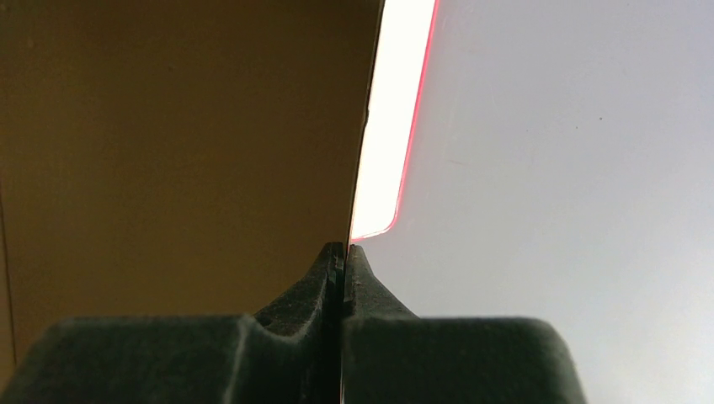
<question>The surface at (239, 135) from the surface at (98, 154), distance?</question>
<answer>Roughly 0.080 meters.</answer>
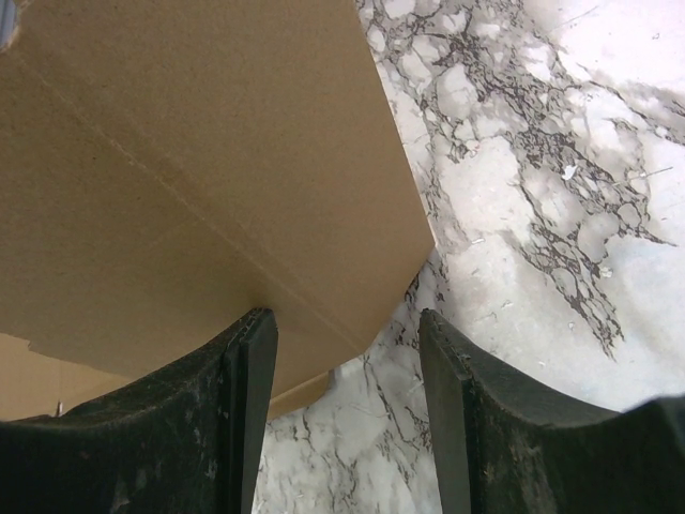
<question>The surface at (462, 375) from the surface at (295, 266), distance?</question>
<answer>Roughly 0.065 meters.</answer>
